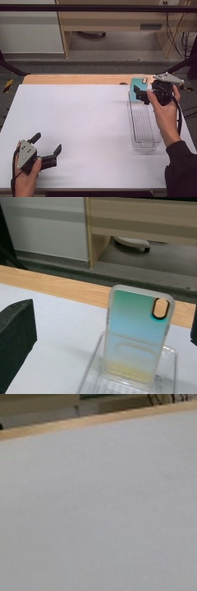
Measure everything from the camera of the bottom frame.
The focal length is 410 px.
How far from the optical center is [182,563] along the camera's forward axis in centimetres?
25.5

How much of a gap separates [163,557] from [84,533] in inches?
2.37

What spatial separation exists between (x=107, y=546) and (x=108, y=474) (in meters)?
0.114

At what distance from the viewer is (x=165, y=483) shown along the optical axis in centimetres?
35.5

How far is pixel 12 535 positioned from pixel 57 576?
0.194ft

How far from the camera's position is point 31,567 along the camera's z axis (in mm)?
255

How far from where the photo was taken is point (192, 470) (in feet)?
1.239

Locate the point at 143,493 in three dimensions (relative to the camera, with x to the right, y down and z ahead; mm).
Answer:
(37, 1, 342)

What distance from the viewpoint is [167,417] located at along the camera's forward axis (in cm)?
51.9

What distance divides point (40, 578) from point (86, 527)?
0.062 m

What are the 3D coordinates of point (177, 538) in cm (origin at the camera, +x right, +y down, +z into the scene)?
(5.4, 3.2, 28.0)

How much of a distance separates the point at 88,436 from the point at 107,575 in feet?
0.801

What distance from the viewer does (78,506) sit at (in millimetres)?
322

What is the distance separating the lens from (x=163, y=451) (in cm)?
42.2

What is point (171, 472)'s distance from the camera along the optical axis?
14.79 inches

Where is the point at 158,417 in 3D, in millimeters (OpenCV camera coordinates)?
(76, -94, 519)

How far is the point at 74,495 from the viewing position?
340mm
